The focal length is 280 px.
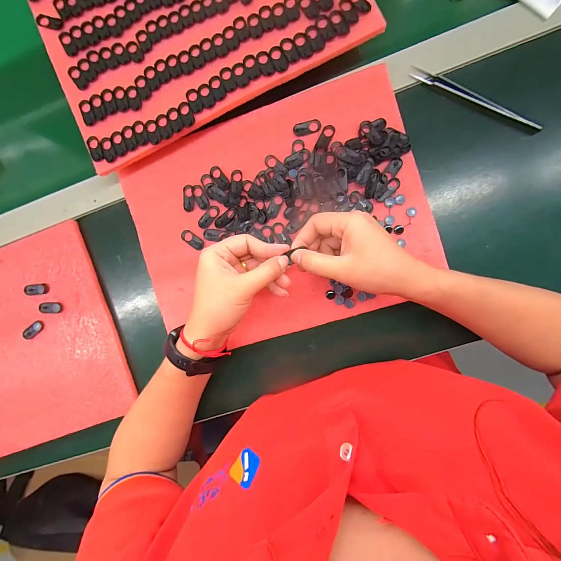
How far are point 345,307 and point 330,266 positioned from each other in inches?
3.67

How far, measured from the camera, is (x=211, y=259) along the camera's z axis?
0.862ft

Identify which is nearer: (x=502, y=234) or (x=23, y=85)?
(x=502, y=234)

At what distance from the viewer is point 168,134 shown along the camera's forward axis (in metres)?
0.312

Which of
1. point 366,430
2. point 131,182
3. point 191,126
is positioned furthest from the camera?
point 131,182

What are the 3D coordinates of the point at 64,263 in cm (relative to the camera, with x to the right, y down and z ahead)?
(-27.9, -2.2, 36.4)

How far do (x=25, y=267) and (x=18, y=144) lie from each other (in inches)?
28.13

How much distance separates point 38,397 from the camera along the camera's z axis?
1.218 feet

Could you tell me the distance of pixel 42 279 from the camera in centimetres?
36.6

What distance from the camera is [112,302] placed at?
372 mm

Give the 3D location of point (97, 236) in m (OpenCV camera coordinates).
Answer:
(-0.241, -0.058, 0.371)

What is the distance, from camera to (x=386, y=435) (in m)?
0.206

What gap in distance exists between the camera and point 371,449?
7.98 inches

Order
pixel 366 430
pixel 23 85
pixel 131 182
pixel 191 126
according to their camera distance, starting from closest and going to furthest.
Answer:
1. pixel 366 430
2. pixel 191 126
3. pixel 131 182
4. pixel 23 85

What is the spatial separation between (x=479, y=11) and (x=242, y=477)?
1.780 feet

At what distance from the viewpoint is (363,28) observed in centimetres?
29.2

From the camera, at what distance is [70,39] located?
0.332 m

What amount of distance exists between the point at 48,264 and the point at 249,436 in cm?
33.6

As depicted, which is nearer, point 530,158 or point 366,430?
point 366,430

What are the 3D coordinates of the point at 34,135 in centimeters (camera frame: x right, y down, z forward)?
(-73.0, -42.9, 83.7)

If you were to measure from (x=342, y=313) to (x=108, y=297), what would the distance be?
30.2 centimetres

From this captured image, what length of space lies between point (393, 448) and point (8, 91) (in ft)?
3.852

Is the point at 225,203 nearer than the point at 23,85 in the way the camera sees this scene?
Yes
